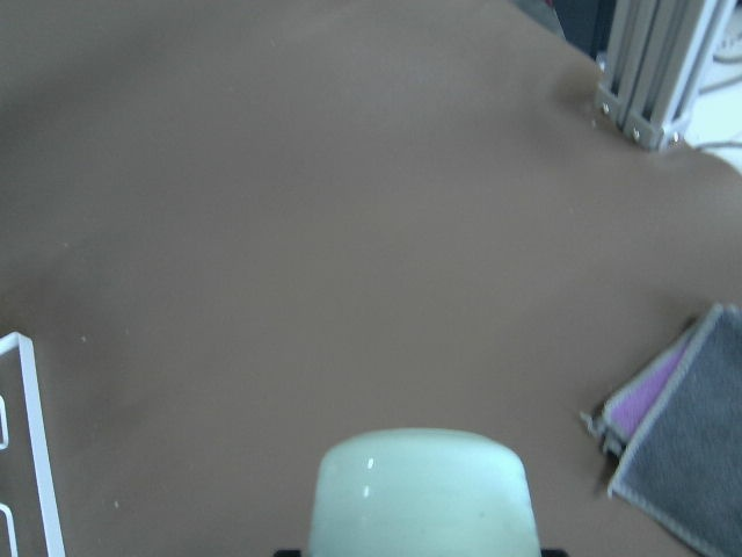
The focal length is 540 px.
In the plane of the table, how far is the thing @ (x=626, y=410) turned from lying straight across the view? about 49°
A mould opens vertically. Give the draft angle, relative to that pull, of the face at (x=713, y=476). about 88°
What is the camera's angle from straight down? about 30°
